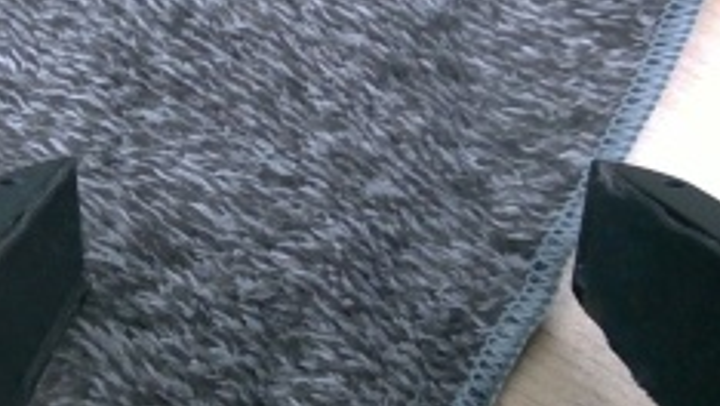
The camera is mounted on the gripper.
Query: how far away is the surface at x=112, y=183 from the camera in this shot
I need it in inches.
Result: I'd estimate 4.1 in.
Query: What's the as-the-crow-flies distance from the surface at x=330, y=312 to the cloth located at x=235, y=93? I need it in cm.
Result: It's about 4.1 cm.
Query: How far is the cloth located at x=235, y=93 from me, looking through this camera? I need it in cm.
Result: About 11.3 cm from the camera.
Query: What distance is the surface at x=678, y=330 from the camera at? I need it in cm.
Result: Maybe 8.0 cm.
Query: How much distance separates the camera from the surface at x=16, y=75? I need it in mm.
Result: Roughly 113 mm.
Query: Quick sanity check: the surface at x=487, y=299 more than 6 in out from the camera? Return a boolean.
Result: False
